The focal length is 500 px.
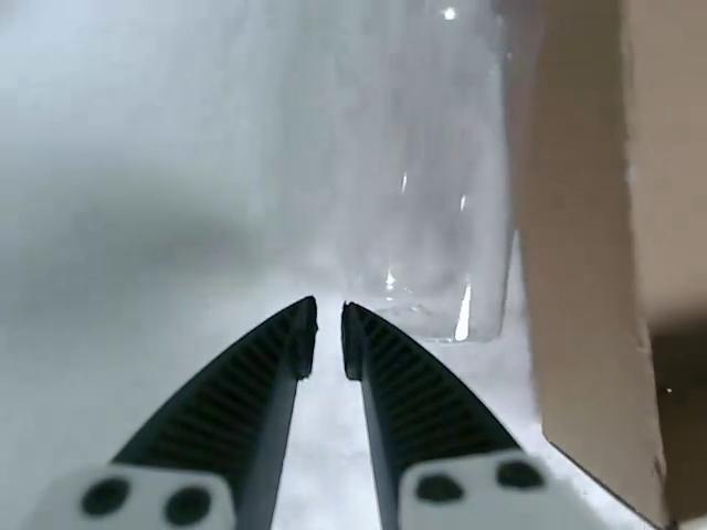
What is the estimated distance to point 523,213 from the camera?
0.575 ft

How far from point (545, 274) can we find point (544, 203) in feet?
0.078

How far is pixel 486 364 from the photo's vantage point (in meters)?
0.184

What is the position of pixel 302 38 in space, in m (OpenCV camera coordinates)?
(-0.019, -0.071, 0.155)

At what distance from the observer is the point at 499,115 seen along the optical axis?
0.550 ft

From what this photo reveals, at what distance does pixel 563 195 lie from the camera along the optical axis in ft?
0.495

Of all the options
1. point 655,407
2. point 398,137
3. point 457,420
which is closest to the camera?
point 457,420

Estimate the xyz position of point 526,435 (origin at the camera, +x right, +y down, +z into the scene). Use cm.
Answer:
(6.3, 6.5, 19.2)

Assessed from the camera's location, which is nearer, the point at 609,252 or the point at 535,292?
the point at 609,252

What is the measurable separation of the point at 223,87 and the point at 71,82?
4.3 centimetres

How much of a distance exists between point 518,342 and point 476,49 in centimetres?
10.3

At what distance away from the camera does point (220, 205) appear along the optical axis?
157mm

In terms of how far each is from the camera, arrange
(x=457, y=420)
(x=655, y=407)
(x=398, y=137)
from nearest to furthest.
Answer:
1. (x=457, y=420)
2. (x=655, y=407)
3. (x=398, y=137)

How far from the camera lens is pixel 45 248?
14.7 cm

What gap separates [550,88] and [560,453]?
13.0 cm

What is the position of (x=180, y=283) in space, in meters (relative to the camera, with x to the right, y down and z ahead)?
(-0.057, 0.006, 0.157)

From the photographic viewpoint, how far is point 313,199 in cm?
16.5

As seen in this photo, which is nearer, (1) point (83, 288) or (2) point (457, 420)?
(2) point (457, 420)

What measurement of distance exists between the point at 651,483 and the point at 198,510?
4.61 inches

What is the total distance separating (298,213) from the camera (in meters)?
0.165

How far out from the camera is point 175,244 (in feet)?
0.509

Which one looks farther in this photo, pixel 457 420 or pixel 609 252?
pixel 609 252

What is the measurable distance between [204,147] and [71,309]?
0.063m
